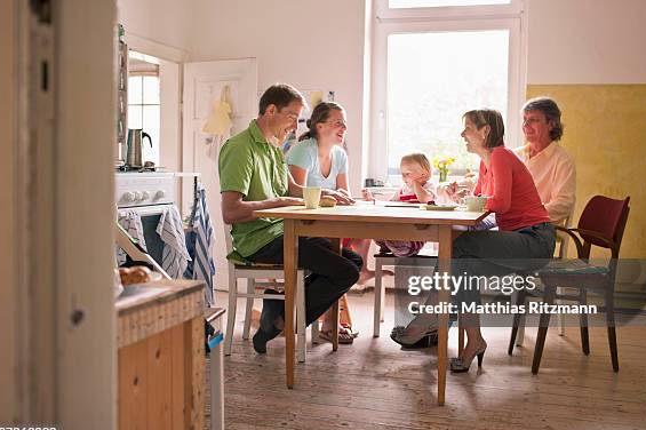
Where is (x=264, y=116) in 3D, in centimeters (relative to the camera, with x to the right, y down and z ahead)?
(-29, -48, 346)

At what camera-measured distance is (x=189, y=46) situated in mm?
5650

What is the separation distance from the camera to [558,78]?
15.8ft

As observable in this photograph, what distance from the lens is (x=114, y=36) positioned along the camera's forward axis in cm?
116

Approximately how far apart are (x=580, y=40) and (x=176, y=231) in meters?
2.98

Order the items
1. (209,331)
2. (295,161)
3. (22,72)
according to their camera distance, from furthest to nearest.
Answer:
(295,161) > (209,331) > (22,72)

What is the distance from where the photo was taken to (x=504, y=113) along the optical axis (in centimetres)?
520

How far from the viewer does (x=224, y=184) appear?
10.7 feet

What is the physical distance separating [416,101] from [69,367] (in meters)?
4.68

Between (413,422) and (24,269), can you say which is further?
(413,422)

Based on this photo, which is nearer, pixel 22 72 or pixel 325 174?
pixel 22 72

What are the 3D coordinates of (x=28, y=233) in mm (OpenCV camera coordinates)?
(-404, 26, 973)

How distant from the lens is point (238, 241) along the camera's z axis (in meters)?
3.39

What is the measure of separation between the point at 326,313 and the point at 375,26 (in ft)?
8.67

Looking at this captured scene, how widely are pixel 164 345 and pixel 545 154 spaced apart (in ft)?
10.00

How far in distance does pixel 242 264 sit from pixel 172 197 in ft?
2.91

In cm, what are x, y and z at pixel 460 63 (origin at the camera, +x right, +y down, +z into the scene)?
(104, -114, 532)

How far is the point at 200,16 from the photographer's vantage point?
5641 millimetres

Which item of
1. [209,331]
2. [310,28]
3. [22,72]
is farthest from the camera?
[310,28]

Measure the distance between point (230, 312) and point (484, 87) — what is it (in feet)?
9.40

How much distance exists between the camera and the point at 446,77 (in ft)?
17.6

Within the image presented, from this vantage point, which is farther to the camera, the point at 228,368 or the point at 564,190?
the point at 564,190

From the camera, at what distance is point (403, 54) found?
5.48 m
